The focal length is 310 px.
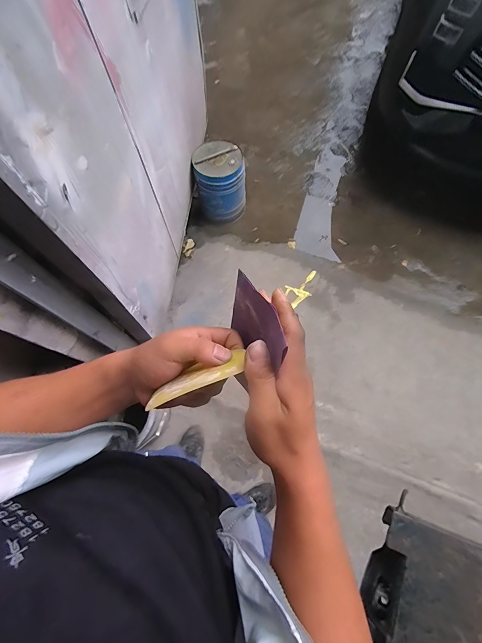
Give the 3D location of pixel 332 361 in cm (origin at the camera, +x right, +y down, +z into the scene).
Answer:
(41.0, 18.1, 138.6)

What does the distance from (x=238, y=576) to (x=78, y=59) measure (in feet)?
2.93

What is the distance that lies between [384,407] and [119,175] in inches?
51.42

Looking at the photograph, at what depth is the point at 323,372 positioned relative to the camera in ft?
4.41

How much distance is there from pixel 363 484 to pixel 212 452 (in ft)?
1.94

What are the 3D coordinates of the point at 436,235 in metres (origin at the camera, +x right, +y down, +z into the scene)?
(1.115, -0.491, 1.761)

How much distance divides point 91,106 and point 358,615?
920 mm

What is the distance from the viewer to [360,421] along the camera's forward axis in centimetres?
130.1

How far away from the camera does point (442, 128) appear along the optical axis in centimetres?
153.2

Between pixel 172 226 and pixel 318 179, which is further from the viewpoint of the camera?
pixel 318 179

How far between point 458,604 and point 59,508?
26.40 inches

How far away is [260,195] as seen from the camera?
187.6cm

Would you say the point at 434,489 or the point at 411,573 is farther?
the point at 434,489

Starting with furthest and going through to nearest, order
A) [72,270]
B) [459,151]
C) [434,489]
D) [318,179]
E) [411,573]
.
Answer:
[318,179] > [459,151] > [434,489] > [72,270] > [411,573]

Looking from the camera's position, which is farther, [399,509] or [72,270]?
[72,270]

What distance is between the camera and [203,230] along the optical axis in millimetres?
1792

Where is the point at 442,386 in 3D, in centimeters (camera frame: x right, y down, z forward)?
(89.2, 28.7, 136.6)

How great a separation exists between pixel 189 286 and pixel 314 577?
5.050ft

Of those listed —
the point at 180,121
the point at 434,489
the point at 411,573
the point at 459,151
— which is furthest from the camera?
the point at 459,151

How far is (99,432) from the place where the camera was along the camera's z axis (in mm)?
311

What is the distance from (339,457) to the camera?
121.2 cm

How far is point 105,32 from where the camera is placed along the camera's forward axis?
726 millimetres

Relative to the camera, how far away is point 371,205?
6.188 ft
